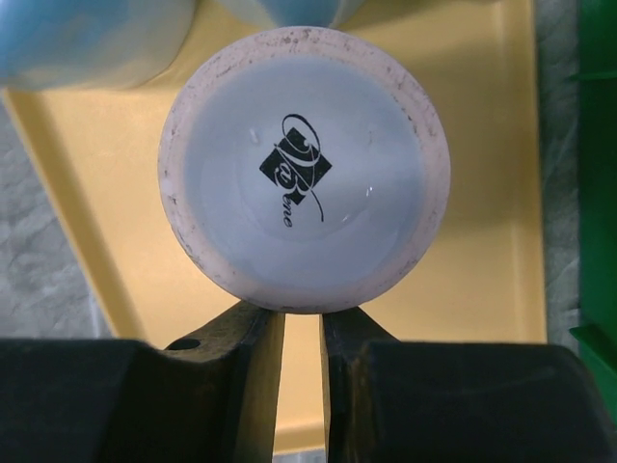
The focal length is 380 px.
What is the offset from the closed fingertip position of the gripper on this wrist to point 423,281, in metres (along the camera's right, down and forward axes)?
(0.061, 0.008, 0.047)

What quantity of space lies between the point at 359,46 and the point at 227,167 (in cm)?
4.0

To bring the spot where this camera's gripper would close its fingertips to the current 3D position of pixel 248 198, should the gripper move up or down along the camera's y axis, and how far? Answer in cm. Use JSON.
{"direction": "up", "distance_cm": 2.6}

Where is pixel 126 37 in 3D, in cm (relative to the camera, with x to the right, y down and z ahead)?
(-6.1, -6.2, 12.1)

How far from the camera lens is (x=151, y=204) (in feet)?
0.62

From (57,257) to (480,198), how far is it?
221mm

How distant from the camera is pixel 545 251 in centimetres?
19.1

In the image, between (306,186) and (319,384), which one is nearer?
(306,186)

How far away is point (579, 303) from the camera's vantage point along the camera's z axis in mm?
200

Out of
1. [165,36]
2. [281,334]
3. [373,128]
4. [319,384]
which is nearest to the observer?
[373,128]

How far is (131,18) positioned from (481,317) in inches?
8.00

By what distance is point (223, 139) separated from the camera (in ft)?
0.29

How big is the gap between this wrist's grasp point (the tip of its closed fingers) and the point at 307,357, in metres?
0.09

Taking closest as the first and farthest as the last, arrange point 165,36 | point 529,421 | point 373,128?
point 529,421
point 373,128
point 165,36

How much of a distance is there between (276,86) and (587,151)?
154mm

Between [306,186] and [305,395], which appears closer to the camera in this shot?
[306,186]

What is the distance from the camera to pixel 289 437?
0.23 m

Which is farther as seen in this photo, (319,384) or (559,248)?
(319,384)

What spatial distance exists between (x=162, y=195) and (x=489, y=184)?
0.15 meters

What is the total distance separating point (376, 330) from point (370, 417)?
0.183 ft

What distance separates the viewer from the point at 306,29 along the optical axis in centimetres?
7.9

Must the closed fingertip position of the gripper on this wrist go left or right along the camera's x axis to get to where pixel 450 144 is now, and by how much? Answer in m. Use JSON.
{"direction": "right", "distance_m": 0.067}

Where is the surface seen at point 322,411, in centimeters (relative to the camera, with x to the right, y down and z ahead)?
(0.4, 10.9, 22.7)

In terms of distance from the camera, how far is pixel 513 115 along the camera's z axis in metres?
0.17

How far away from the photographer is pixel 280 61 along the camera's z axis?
82 mm

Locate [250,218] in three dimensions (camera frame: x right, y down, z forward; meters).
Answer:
(-0.016, -0.003, 0.094)

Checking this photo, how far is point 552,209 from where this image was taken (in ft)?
0.60
